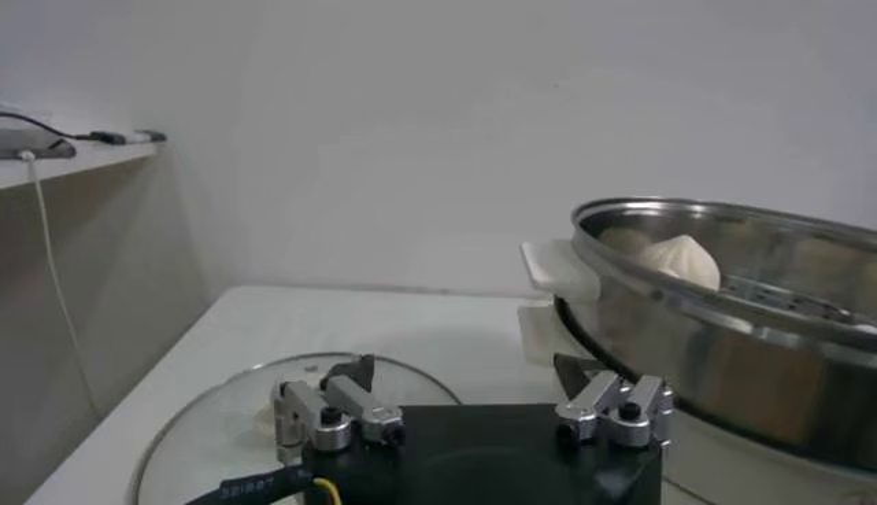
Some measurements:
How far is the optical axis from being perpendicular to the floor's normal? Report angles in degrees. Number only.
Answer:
21
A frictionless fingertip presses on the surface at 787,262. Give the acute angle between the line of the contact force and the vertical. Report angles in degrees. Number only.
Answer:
81
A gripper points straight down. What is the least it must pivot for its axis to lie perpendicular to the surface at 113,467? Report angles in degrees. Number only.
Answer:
0
